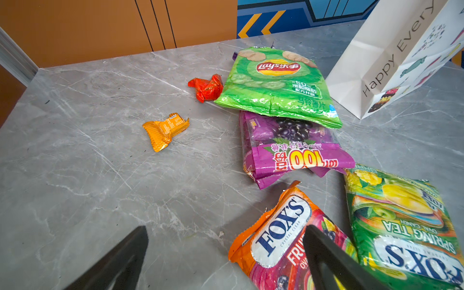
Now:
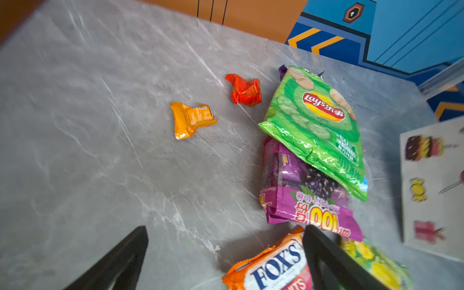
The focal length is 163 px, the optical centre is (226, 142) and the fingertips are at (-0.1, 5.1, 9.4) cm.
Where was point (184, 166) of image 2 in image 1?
[169, 173]
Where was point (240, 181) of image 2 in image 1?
[226, 165]
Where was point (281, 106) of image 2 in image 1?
[235, 81]
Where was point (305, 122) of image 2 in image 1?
[259, 84]
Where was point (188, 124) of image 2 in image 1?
[163, 135]
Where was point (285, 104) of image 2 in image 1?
[239, 78]
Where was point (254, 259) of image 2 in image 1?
[257, 227]
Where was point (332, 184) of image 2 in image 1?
[306, 125]
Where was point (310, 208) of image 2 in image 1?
[289, 154]
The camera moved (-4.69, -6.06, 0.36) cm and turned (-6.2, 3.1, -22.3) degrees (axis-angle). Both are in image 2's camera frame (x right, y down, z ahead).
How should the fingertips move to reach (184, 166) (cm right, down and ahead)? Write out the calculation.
In image 1: (169, 173)
Lens distortion: small
With the camera's turn undone = (169, 173) rotated by (6.2, -3.1, 22.3) degrees = (155, 130)
Parallax in y = 130 - 166 = -36 px
Pixels from centre = 130 - 142 = -12 px
Depth = (focal length * move down - pixels from centre * move ahead) / parallax = (163 * (-6.06) - (-12) * 0.36) / (-36) = (-987.78 - (-4.32)) / (-36) = -983.46 / (-36) = 27.3 cm
Right of the camera ~ -7.1 cm
Down from the camera ~ 3.8 cm
Offset = (right, down, depth) - fingertips = (-7.1, 3.8, 27.3) - (-0.1, 5.1, 9.4) = (-7.0, -1.3, 17.9) cm
Would closing now pinch that exact spot? no
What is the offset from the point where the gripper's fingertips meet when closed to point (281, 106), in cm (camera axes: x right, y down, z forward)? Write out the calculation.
In image 1: (235, 81)
Lens distortion: small
With the camera's turn undone = (235, 81) rotated by (6.2, -3.1, 22.3) degrees = (253, 68)
Parallax in y = 68 - 106 = -38 px
Pixels from centre = 68 - 142 = -74 px
Depth = (focal length * move down - pixels from centre * move ahead) / parallax = (163 * (-6.06) - (-74) * 0.36) / (-38) = (-987.78 - (-26.64)) / (-38) = -961.14 / (-38) = 25.3 cm
Right of the camera ~ 8.7 cm
Down from the camera ~ -5.1 cm
Offset = (right, down, depth) - fingertips = (8.7, -5.1, 25.3) - (-0.1, 5.1, 9.4) = (8.8, -10.2, 15.9) cm
Would closing now pinch that exact spot? no
